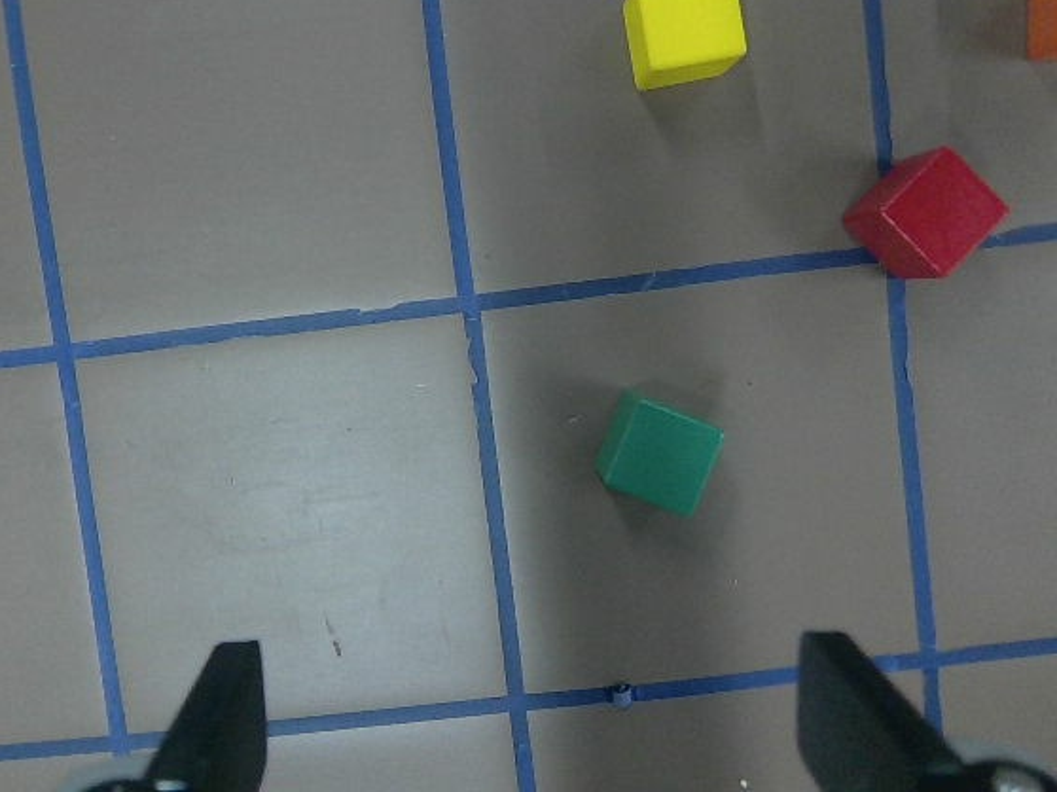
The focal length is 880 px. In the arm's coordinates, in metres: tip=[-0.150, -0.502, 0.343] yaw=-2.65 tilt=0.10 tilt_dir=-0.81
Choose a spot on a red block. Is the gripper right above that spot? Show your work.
Red block: pixel (925, 218)
Spot straight below the gripper: (499, 428)
Error right in the image ~ 0.218 m
Error up in the image ~ 0.108 m
Image right, in the arm's axes = (cos(yaw), sin(yaw)) = (cos(-2.65), sin(-2.65)) = (-0.882, -0.472)
Image up, in the arm's axes = (-sin(yaw), cos(yaw)) = (0.472, -0.882)
Move = error right * image right + error up * image up = 0.218 * (-0.882, -0.472) + 0.108 * (0.472, -0.882) = (-0.141, -0.198) m
New position = tip + move = (-0.150, -0.502) + (-0.141, -0.198) = (-0.291, -0.700) m
Distance to move = sqrt((-0.141)**2 + (-0.198)**2) = 0.243 m
Lined up (within 0.02 m)? 0.243 >= 0.02, so no
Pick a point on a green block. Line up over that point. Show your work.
Green block: pixel (660, 455)
Spot straight below the gripper: (499, 428)
Error right in the image ~ 0.082 m
Error up in the image ~ -0.010 m
Image right, in the arm's axes = (cos(yaw), sin(yaw)) = (cos(-2.65), sin(-2.65)) = (-0.882, -0.472)
Image up, in the arm's axes = (-sin(yaw), cos(yaw)) = (0.472, -0.882)
Move = error right * image right + error up * image up = 0.082 * (-0.882, -0.472) + (-0.010) * (0.472, -0.882) = (-0.077, -0.030) m
New position = tip + move = (-0.150, -0.502) + (-0.077, -0.030) = (-0.227, -0.532) m
Distance to move = sqrt((-0.077)**2 + (-0.030)**2) = 0.083 m
Lined up already (within 0.02 m)? 0.083 >= 0.02, so no
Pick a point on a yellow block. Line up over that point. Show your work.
Yellow block: pixel (684, 25)
Spot straight below the gripper: (499, 428)
Error right in the image ~ 0.098 m
Error up in the image ~ 0.208 m
Image right, in the arm's axes = (cos(yaw), sin(yaw)) = (cos(-2.65), sin(-2.65)) = (-0.882, -0.472)
Image up, in the arm's axes = (-sin(yaw), cos(yaw)) = (0.472, -0.882)
Move = error right * image right + error up * image up = 0.098 * (-0.882, -0.472) + 0.208 * (0.472, -0.882) = (0.012, -0.230) m
New position = tip + move = (-0.150, -0.502) + (0.012, -0.230) = (-0.138, -0.732) m
Distance to move = sqrt(0.012**2 + (-0.230)**2) = 0.230 m
Lined up already (within 0.02 m)? 0.230 >= 0.02, so no
